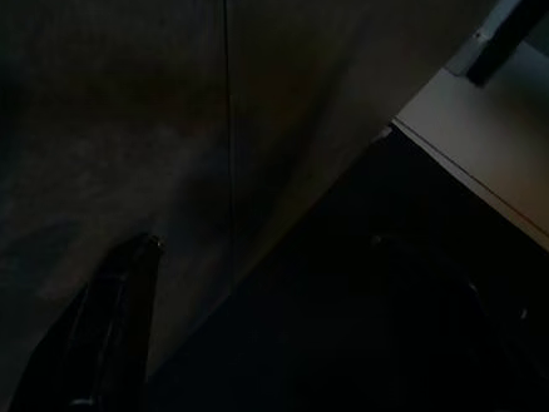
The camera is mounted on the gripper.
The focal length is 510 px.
Q1. how far between the point at (92, 135) and the point at (58, 154)
Measure in centimeters.
A1. Measured point to point, the point at (92, 135) and the point at (58, 154) are 1.5 cm apart.

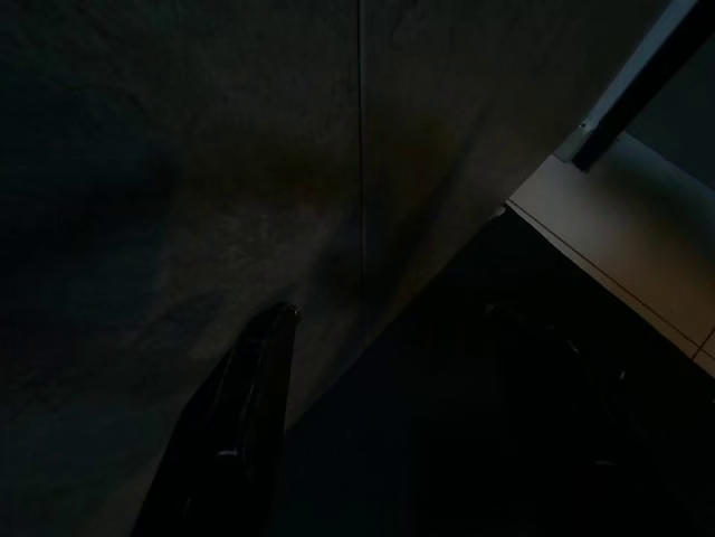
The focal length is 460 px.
Q2. how far between the point at (125, 75) and the point at (286, 322)
Measure in centimeters.
A2. Measured point to point, the point at (125, 75) and the point at (286, 322) are 6.7 cm apart.

